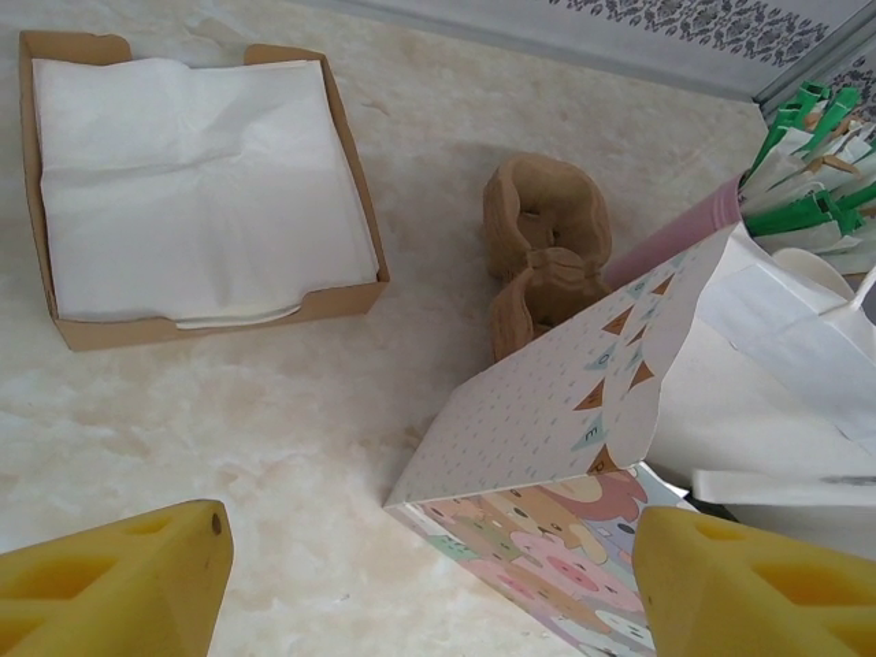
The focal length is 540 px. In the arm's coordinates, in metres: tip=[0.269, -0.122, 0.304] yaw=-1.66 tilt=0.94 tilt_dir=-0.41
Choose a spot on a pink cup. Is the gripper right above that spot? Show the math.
Pink cup: at (716, 212)
Where the gripper would land: (250, 557)
Offset right in the image ~ 0.300 m
Offset up in the image ~ 0.250 m
Image right, in the arm's axes = (cos(yaw), sin(yaw)) = (cos(-1.66), sin(-1.66)) = (-0.089, -0.996)
Image up, in the arm's axes = (-sin(yaw), cos(yaw)) = (0.996, -0.089)
Move = offset right * image right + offset up * image up = 0.300 * (-0.089, -0.996) + 0.250 * (0.996, -0.089) = (0.222, -0.321) m
Goal = tip + move = (0.269, -0.122) + (0.222, -0.321) = (0.491, -0.443) m
Length of the move = sqrt(0.222**2 + (-0.321)**2) = 0.390 m
Lined up (within 0.02 m)? 0.390 >= 0.02, so no
